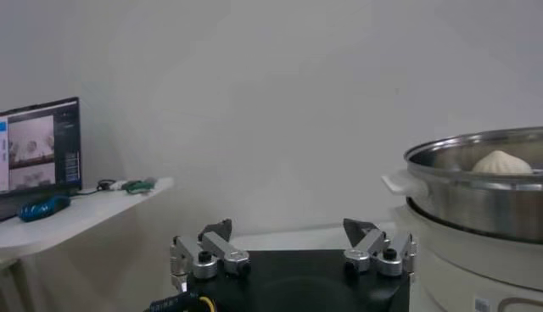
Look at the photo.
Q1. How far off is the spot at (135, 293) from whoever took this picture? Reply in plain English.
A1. It's 91.9 centimeters away.

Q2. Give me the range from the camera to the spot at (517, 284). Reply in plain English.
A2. Roughly 30.3 centimeters.

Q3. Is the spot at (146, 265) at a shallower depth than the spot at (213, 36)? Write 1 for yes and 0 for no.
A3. 0

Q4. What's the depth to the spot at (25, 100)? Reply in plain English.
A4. That's 81.9 centimeters.

